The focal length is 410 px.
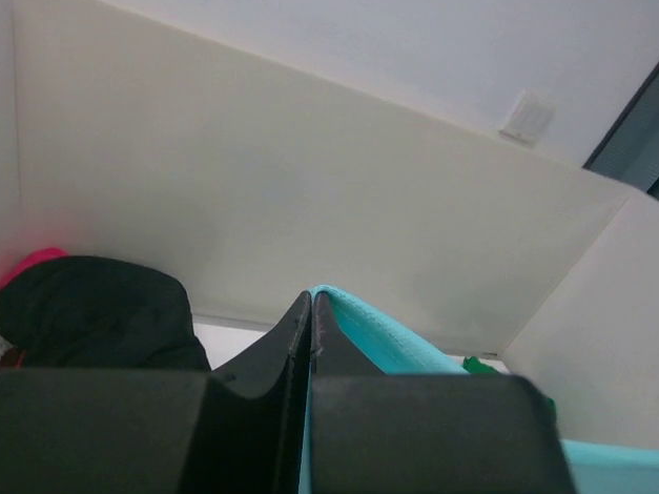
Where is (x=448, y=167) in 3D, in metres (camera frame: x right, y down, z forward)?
(0.228, -0.153, 0.795)

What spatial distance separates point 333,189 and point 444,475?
755 mm

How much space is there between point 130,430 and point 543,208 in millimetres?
1000

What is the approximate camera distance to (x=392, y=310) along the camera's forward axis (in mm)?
1003

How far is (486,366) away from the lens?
1.043 m

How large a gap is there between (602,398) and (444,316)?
0.380 metres

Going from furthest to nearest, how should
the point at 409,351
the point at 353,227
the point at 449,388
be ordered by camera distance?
1. the point at 353,227
2. the point at 409,351
3. the point at 449,388

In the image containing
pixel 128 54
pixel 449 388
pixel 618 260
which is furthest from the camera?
pixel 618 260

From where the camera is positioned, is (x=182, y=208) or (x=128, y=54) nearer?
(x=128, y=54)

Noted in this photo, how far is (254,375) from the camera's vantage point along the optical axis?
75 mm

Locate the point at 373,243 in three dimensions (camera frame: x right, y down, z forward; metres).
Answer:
(0.092, -0.008, 0.866)

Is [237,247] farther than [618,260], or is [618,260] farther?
[618,260]

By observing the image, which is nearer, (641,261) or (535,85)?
(535,85)

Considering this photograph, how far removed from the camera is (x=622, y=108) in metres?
0.837

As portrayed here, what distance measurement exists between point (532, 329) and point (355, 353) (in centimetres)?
117.9

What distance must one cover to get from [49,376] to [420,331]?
1088mm

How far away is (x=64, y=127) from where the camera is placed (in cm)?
62.9

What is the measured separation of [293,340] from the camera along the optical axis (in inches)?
3.88

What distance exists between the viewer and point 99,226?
738 mm

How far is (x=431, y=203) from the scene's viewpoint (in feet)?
2.735

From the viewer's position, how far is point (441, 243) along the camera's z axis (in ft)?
2.956

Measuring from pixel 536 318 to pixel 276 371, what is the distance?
1.188 metres

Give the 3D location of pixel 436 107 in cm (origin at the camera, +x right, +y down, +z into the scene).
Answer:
(19.9, -25.8, 76.5)
